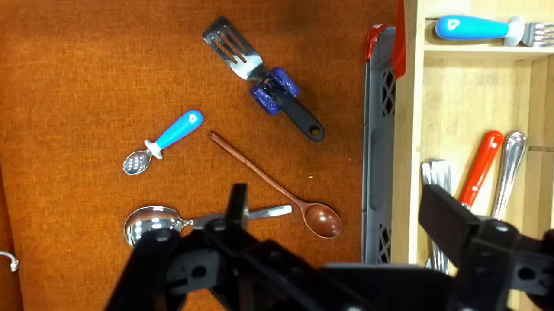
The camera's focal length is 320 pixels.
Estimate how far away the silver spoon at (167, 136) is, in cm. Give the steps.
Physical span ≈ 12.8 cm
Edges: (126, 173), (197, 111)
Apparent span = √((197 − 126)² + (173 − 111)²) = 94 px
Depth = focal length × physical span / apparent span = 320 × 12.8 / 94 = 43.6 cm
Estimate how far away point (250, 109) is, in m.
0.450
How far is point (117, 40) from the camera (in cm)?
43.2
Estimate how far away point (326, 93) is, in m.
0.455
